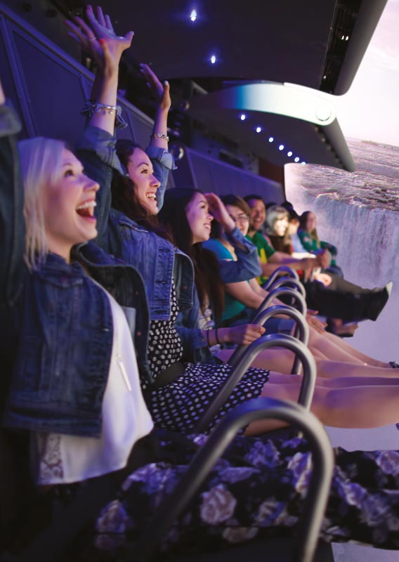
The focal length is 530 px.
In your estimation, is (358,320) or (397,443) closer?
(397,443)

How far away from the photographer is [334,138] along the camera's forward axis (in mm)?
8195

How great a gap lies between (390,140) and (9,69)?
2987 millimetres

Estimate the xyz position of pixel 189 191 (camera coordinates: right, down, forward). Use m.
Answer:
(-0.05, -0.40, 2.35)

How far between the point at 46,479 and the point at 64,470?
33 millimetres

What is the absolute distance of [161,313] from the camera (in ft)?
5.24

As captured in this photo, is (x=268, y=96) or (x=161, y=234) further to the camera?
(x=268, y=96)

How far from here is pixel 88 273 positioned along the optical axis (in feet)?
4.20

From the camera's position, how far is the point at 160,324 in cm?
160

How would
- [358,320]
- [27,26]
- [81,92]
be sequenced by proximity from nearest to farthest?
[27,26]
[81,92]
[358,320]

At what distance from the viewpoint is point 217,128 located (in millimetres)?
8391

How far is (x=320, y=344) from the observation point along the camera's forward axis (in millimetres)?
2688

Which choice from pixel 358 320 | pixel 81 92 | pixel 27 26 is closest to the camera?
pixel 27 26

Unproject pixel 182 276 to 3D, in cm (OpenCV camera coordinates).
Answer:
(-6, -2, 186)

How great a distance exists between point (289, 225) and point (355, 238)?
2.34 feet

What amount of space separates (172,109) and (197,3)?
361cm

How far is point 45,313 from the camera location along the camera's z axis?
3.06 feet

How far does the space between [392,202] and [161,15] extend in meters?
2.40

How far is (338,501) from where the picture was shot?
0.93 m

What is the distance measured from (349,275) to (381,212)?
642mm

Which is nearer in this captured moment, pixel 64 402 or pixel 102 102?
pixel 64 402

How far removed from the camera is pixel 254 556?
36.4 inches

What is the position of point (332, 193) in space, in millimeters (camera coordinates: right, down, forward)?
(1477, -971, 5875)
